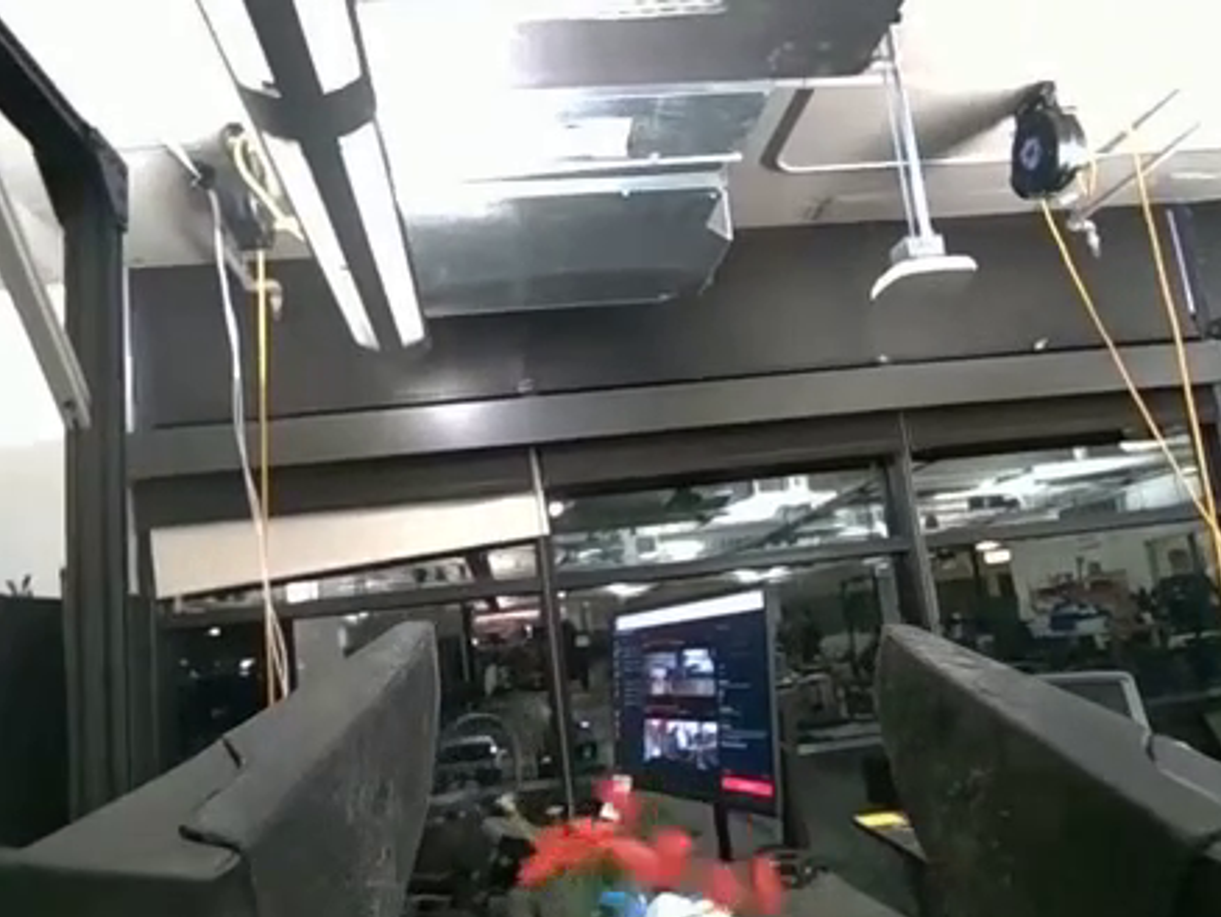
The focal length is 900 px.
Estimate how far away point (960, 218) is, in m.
3.846
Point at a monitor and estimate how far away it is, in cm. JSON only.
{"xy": [695, 645], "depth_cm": 142.9}
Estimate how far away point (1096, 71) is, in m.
3.111
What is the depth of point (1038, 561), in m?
3.841
